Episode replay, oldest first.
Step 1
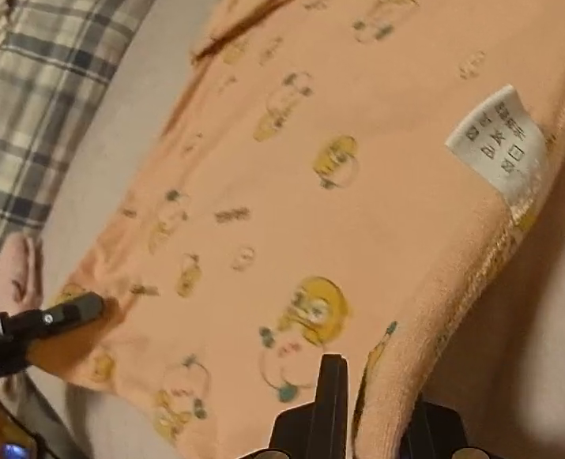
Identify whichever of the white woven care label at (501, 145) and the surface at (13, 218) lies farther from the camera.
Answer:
The farther one is the surface at (13, 218).
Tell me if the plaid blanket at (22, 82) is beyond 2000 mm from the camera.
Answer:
no
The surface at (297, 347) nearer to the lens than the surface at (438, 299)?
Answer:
no
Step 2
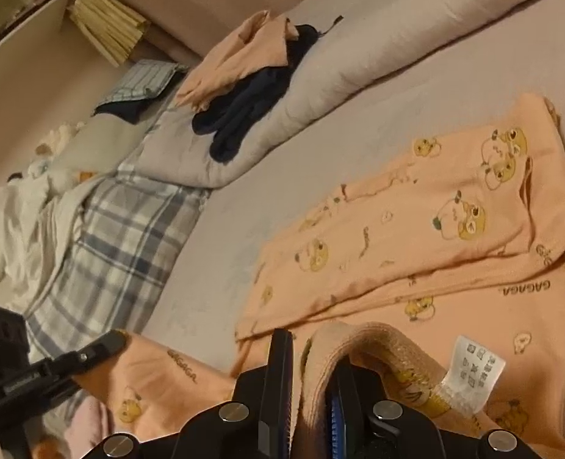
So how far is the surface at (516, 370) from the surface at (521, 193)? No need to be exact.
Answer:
The distance is about 109 mm.
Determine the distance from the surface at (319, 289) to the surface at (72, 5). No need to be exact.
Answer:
My estimate is 1672 mm.
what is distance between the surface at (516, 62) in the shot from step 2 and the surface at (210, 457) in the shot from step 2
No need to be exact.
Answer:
My estimate is 385 mm.
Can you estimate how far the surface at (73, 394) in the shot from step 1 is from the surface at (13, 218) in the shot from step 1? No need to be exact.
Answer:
Roughly 475 mm.
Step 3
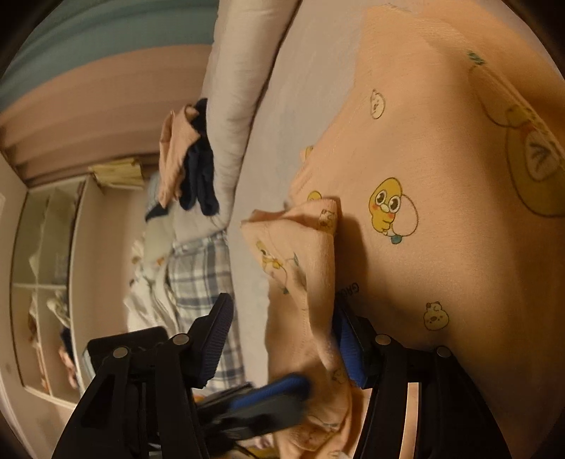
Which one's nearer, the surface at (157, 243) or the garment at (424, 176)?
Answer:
Looks like the garment at (424, 176).
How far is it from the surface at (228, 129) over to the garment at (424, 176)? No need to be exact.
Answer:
~384 mm
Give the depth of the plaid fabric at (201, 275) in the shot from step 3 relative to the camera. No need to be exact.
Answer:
Its depth is about 752 mm.
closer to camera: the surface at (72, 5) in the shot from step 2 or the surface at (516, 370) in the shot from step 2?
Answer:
Should be the surface at (516, 370) in the shot from step 2.
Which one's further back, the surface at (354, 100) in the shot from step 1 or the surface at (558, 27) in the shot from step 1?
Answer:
The surface at (354, 100) in the shot from step 1 is further.
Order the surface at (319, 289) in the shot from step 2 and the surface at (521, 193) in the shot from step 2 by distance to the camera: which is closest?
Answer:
Should be the surface at (521, 193) in the shot from step 2.
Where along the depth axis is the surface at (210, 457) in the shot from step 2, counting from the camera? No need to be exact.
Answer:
62 mm from the camera.
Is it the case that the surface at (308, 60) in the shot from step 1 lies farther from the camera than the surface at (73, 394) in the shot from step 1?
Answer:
no
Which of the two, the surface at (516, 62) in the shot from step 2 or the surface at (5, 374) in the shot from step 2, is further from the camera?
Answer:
The surface at (516, 62) in the shot from step 2 is the farther one.
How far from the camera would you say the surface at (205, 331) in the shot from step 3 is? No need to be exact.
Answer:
82 mm.
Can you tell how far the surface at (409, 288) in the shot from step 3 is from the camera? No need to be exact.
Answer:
About 83 mm.
